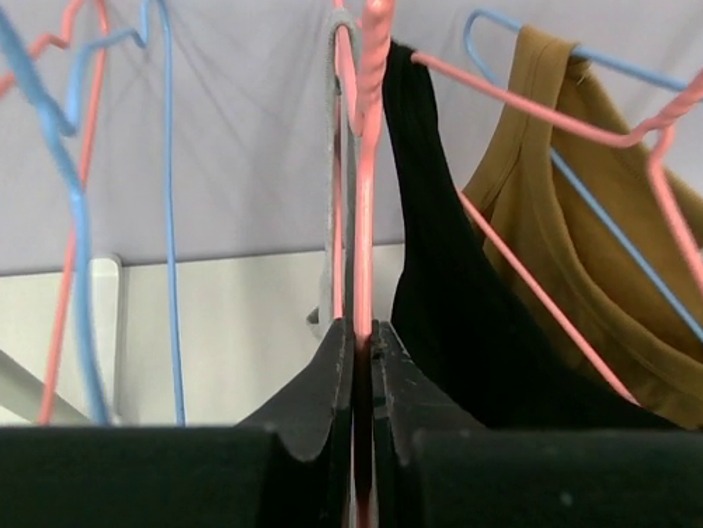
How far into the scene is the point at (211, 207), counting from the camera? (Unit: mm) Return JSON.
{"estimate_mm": 522}
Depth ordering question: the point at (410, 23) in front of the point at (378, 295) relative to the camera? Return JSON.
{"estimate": true}
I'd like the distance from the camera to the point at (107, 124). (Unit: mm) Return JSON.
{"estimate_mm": 407}
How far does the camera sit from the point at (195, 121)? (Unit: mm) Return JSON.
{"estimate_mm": 418}
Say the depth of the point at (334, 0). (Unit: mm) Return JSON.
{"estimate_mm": 335}
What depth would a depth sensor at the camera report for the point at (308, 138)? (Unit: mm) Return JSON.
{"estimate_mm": 453}
